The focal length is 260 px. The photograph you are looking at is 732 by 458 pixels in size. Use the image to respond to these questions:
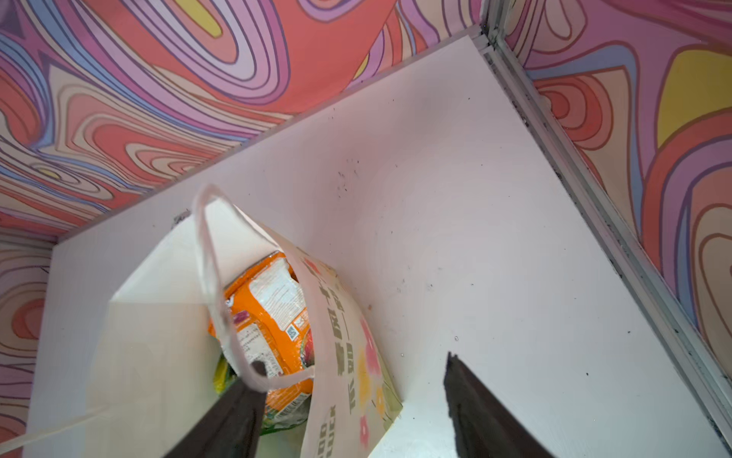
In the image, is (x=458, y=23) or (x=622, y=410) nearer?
(x=622, y=410)

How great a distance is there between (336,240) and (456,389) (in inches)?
14.45

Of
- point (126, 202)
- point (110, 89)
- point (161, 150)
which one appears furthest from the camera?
point (126, 202)

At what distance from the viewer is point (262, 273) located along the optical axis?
267mm

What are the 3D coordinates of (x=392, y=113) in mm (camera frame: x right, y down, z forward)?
(78, -200, 478)

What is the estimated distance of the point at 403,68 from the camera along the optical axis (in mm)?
510

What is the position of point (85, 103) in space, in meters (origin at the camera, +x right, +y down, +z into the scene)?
(-0.464, -0.205, 0.448)

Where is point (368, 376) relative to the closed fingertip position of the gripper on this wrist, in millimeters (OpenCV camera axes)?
(18, 86, 157)

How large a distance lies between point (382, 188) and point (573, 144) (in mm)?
313

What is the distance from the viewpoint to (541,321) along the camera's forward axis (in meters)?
0.329

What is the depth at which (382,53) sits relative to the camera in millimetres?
502

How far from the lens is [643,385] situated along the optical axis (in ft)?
0.943

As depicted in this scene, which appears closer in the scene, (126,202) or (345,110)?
(345,110)

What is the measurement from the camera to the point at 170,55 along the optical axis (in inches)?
16.49

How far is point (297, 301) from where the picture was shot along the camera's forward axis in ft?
0.819

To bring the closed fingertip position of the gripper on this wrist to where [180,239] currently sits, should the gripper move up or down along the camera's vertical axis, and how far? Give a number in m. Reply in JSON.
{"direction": "up", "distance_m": 0.042}

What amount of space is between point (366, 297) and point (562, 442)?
0.277 metres

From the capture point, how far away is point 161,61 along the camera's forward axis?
423 millimetres

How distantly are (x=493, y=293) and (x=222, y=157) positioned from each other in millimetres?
607

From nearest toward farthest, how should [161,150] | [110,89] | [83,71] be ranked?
[83,71]
[110,89]
[161,150]

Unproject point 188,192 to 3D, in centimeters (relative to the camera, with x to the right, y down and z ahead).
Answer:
(-37.1, -7.6, 58.6)

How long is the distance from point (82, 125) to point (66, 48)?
148 millimetres

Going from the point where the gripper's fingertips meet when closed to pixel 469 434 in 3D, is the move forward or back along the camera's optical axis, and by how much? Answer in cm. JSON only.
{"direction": "back", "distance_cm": 1.7}

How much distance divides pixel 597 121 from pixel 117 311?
577mm

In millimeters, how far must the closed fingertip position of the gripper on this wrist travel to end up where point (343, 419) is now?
105

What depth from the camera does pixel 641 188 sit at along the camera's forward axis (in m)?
0.322
